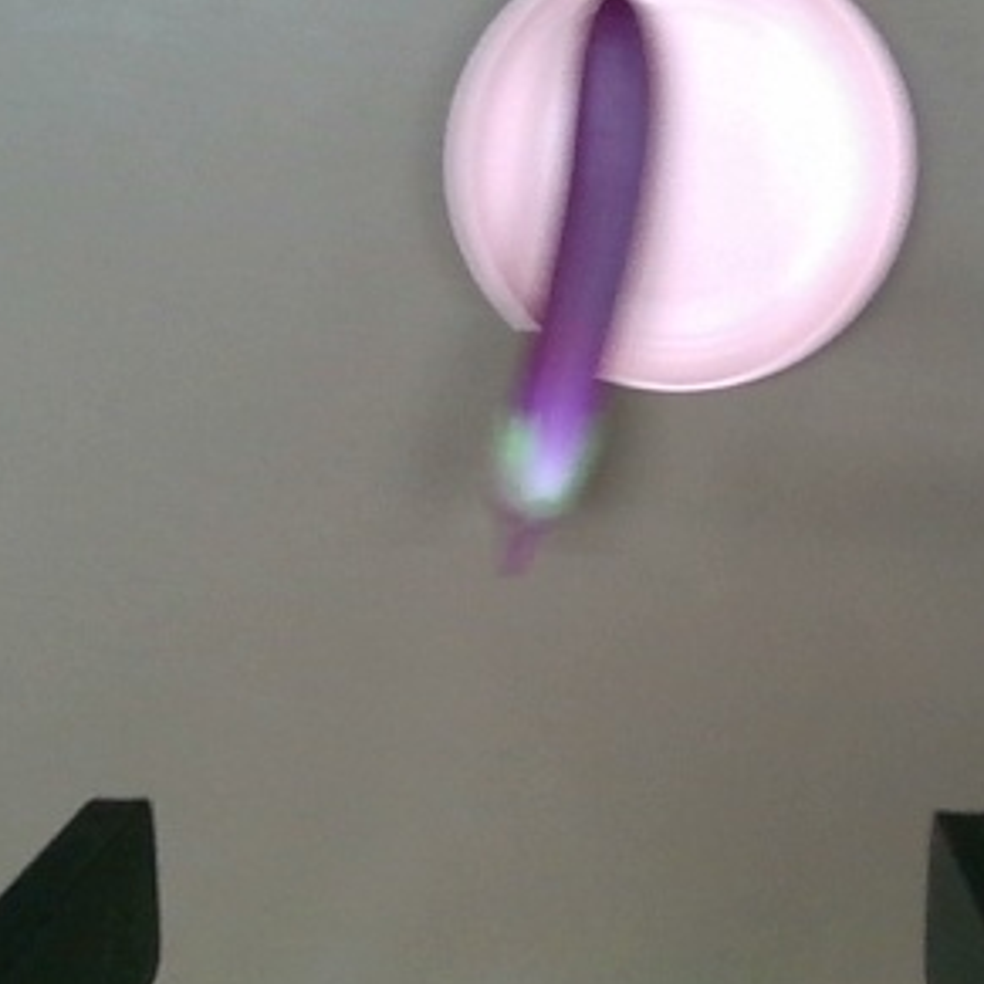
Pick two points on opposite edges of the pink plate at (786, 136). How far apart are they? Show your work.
Real size ≈ 20.3 cm
Edges: (482, 43), (884, 273)
Apparent size = √((884 − 482)² + (273 − 43)²) = 463 px
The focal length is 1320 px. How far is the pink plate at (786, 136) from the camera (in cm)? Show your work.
Depth = focal length × real size ÷ apparent size = 1320 × 20.3 ÷ 463 = 57.9 cm
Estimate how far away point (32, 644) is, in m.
0.65
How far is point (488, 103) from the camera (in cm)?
57.6
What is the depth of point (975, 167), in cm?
59.4
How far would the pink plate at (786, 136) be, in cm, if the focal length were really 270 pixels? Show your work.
Depth = focal length × real size ÷ apparent size = 270 × 20.3 ÷ 463 = 11.8 cm
